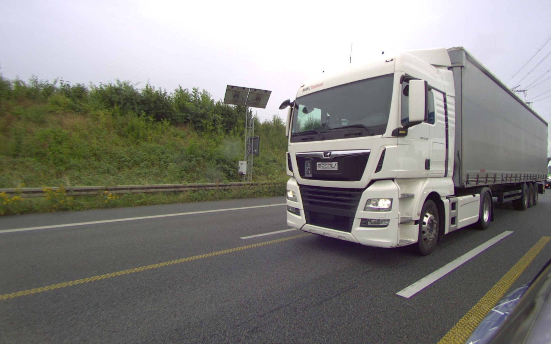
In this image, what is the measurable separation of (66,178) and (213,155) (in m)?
8.52

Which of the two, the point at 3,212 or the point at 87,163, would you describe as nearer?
the point at 3,212

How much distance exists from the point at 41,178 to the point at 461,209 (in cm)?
1472

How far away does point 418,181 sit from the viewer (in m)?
4.94

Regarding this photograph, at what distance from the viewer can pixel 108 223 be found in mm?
7485

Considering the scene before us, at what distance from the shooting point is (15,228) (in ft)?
22.5

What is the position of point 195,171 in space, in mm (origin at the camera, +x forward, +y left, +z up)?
(17276, 4663, -144)

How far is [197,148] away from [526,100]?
1636 cm

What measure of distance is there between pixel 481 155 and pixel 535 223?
3.22 meters

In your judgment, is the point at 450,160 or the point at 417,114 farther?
the point at 450,160

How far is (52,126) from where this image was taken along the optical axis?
14.4 metres

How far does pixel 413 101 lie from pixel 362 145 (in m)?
0.97

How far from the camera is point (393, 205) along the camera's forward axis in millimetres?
4358

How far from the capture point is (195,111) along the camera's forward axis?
911 inches

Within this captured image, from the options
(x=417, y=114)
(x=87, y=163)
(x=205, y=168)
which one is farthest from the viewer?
(x=205, y=168)

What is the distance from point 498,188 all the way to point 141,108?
67.1 feet

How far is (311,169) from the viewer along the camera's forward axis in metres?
5.44

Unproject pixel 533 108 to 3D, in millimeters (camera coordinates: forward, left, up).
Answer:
(11251, -10356, 2297)

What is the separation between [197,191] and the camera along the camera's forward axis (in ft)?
43.2

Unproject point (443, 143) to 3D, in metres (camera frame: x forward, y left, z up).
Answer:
(5.35, -3.23, 0.45)

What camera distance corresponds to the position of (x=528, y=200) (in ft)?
36.7

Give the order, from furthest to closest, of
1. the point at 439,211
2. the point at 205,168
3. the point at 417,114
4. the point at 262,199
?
1. the point at 205,168
2. the point at 262,199
3. the point at 439,211
4. the point at 417,114
